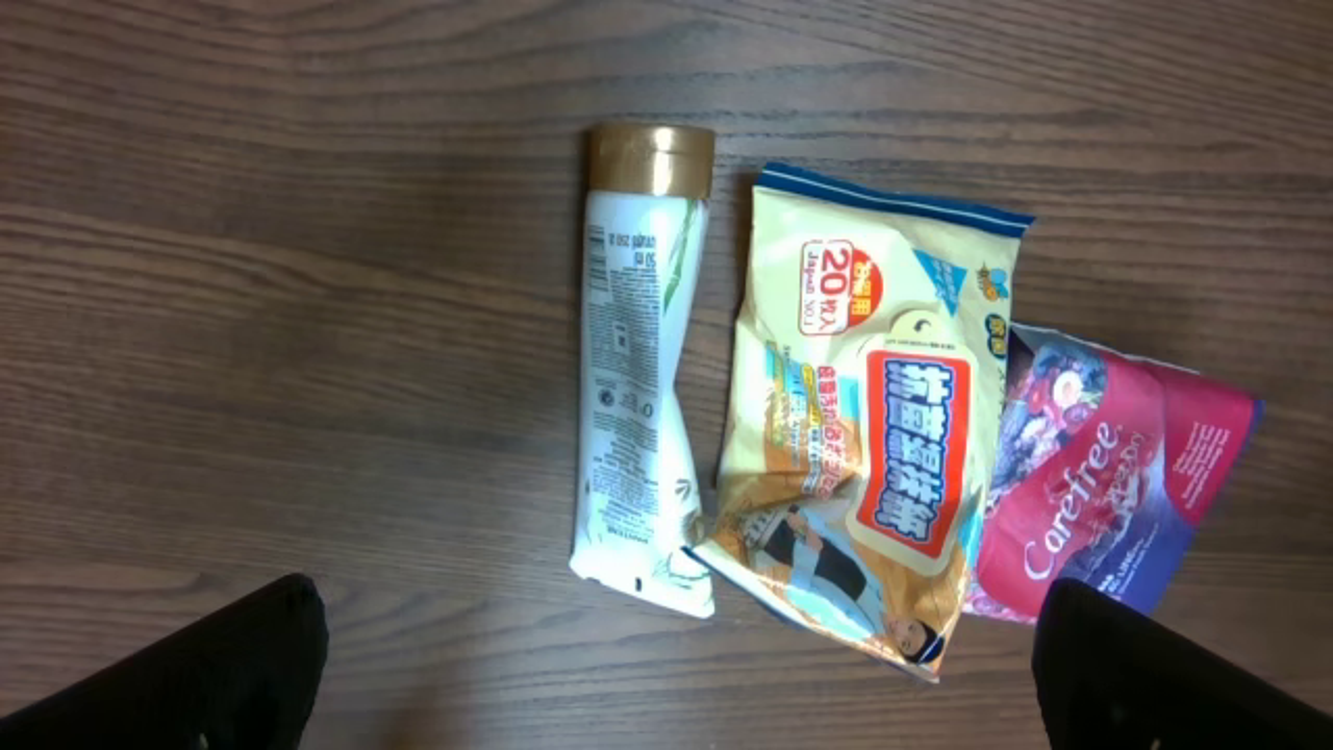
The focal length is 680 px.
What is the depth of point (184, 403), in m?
0.299
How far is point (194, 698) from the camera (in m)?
0.066
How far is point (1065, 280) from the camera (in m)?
0.324
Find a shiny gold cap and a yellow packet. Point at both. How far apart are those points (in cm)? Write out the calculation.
Shiny gold cap: at (650, 159), depth ≈ 24.5 cm
Yellow packet: at (871, 323), depth ≈ 27.7 cm
Gap across the image ≈ 10.6 cm
Depth gap = 27.7 - 24.5 = 3.2 cm
Distance = √(gap across the image² + depth gap²) = √(10.6² + 3.2²) = 11.1 cm
